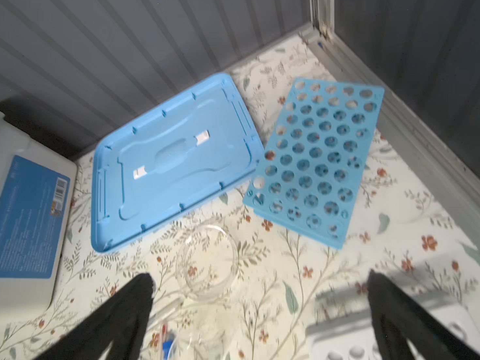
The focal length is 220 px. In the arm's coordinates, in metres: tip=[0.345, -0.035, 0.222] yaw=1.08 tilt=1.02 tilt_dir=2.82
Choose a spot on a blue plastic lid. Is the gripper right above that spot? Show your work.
Blue plastic lid: pixel (187, 151)
Spot straight below the gripper: (304, 292)
Error right in the picture ≈ -0.193 m
Error up in the picture ≈ 0.220 m
Picture right, in the arm's axes = (cos(yaw), sin(yaw)) = (cos(1.08), sin(1.08)) = (0.471, 0.882)
Picture up, in the arm's axes = (-sin(yaw), cos(yaw)) = (-0.882, 0.471)
Move = error right · picture right + error up · picture up = -0.193 · (0.471, 0.882) + 0.220 · (-0.882, 0.471) = (-0.285, -0.067) m
Target = tip + move = (0.345, -0.035) + (-0.285, -0.067) = (0.060, -0.102) m
Length of the move = √((-0.285)² + (-0.067)²) = 0.293 m
Lined up (within 0.02 m)? 0.293 ≥ 0.02, so no
